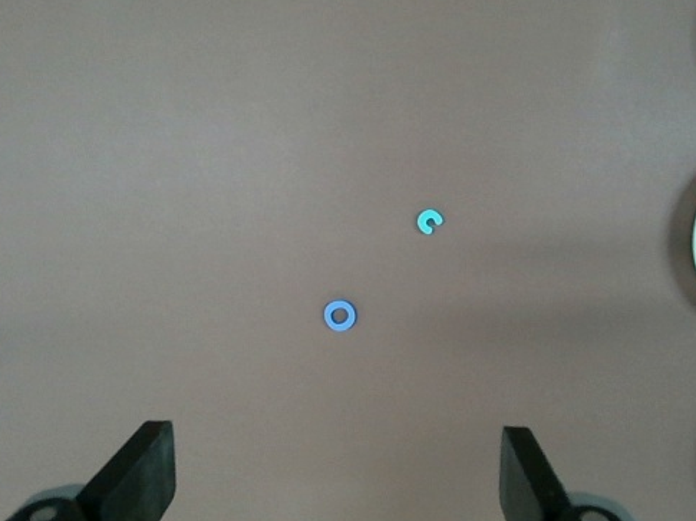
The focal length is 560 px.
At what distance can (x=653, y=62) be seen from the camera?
54.8cm

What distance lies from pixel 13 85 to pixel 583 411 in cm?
69.4

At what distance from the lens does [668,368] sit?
1.921 feet

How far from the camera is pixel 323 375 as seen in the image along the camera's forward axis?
1.983 feet

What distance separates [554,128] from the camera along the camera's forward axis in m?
0.56

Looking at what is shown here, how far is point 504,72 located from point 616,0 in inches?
5.28

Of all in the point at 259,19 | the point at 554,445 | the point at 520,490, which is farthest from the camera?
the point at 554,445

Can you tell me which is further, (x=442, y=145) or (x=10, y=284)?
(x=10, y=284)

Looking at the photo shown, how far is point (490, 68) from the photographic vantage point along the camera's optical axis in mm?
557

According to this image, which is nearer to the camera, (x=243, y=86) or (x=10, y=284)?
(x=243, y=86)

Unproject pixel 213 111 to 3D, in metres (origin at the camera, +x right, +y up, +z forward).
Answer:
(-0.139, 0.155, 0.576)

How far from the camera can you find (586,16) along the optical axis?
1.790 feet

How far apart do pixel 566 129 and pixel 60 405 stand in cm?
61.6

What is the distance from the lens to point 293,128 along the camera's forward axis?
57.5cm

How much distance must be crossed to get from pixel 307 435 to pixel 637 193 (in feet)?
1.43

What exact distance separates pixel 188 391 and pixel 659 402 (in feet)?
1.68

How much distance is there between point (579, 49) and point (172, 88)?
16.51 inches

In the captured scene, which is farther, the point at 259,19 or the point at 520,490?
the point at 259,19

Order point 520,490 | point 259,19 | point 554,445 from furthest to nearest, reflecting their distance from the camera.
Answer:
point 554,445, point 259,19, point 520,490

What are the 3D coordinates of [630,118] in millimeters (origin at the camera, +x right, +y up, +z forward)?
(292, 147, 556)

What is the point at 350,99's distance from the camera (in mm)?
568

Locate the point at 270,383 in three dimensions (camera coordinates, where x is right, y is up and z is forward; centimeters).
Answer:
(-8.3, -13.3, 60.8)

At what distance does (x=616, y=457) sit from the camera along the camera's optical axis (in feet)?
1.97
